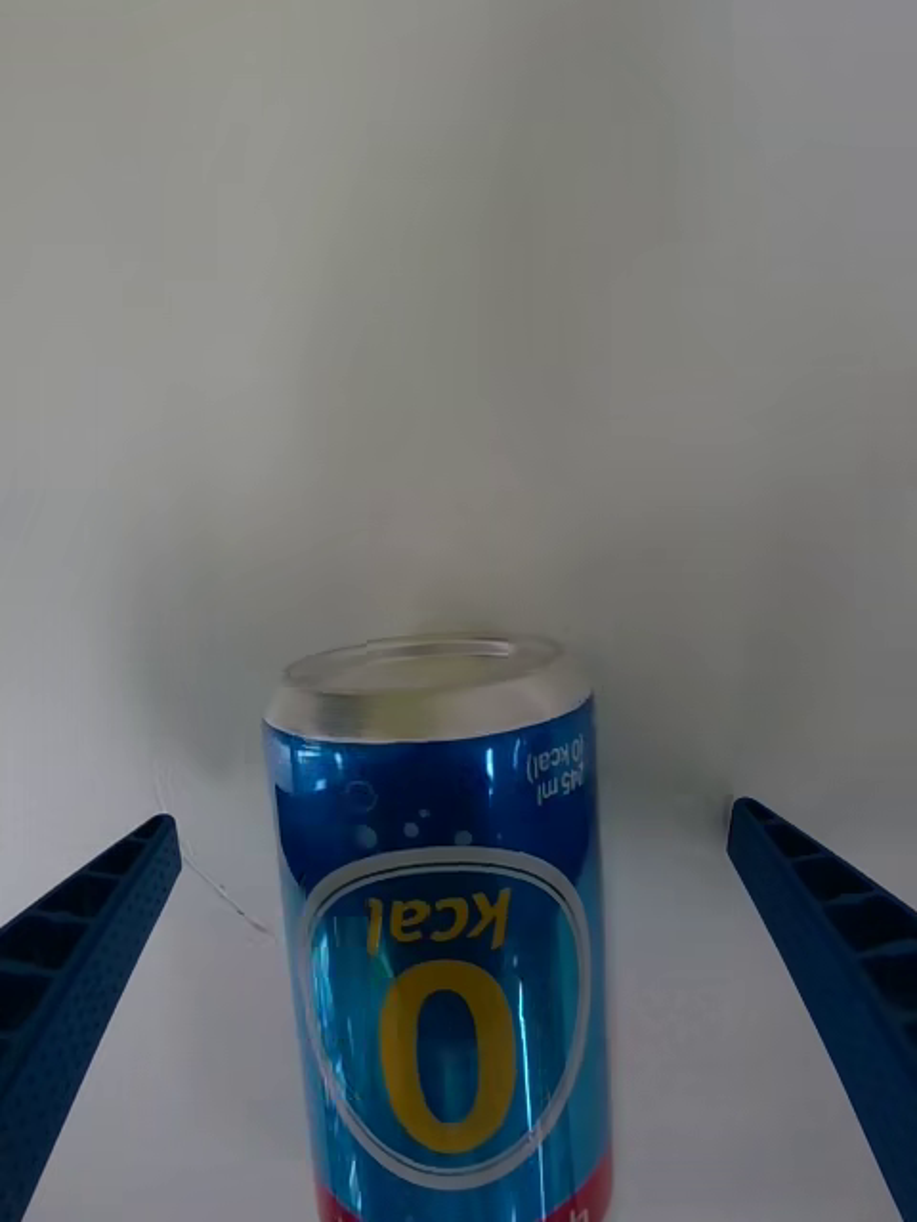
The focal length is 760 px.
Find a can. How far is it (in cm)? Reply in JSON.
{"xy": [440, 863], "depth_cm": 9.9}
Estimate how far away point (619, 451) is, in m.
0.14
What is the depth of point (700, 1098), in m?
0.15
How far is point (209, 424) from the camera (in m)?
0.15
